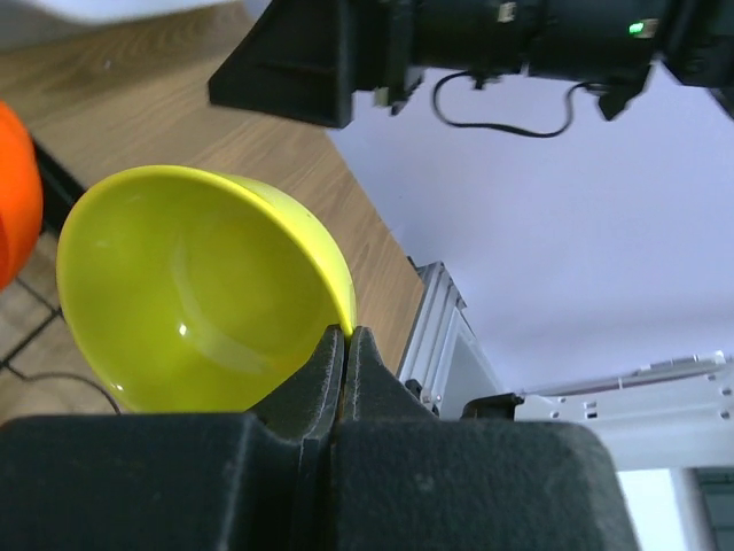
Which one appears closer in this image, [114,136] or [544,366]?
[114,136]

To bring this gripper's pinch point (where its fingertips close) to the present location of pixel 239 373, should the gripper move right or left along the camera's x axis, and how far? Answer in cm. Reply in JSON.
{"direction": "left", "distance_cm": 4.8}

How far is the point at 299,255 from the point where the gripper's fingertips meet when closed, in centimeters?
3.7

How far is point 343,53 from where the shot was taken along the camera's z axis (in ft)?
0.624

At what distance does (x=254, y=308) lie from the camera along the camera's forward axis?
18.4cm

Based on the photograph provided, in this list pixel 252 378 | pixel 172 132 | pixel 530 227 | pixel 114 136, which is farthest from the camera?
pixel 530 227

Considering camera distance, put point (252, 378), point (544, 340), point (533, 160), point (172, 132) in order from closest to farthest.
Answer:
point (252, 378), point (172, 132), point (533, 160), point (544, 340)

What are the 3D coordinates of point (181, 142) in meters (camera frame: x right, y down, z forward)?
(-0.156, -0.115, 0.371)

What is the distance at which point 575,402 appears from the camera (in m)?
0.376

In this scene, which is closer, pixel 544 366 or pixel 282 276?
pixel 282 276

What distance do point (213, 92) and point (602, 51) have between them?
0.185 metres

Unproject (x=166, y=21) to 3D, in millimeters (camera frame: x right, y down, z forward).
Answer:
(-181, -231, 396)

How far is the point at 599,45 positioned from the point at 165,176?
0.186 meters

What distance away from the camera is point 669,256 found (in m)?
0.573

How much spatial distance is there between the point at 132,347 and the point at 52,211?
0.418 ft

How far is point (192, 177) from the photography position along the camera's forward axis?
124mm

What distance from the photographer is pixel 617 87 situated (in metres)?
0.213

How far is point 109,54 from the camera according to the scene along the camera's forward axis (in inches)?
13.31

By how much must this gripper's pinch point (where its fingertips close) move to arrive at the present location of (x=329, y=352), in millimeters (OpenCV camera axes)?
(-4, 0, -32)

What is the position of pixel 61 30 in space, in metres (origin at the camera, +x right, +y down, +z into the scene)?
(-0.203, -0.165, 0.293)

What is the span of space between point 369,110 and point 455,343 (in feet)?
1.176

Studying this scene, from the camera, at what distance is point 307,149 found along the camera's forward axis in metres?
0.517

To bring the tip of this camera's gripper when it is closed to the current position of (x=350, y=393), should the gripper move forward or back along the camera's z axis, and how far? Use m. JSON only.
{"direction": "back", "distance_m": 0.059}

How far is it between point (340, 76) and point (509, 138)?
0.410 metres

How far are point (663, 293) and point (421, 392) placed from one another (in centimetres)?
36.2

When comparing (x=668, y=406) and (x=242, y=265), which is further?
(x=668, y=406)

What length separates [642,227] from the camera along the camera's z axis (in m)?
0.562
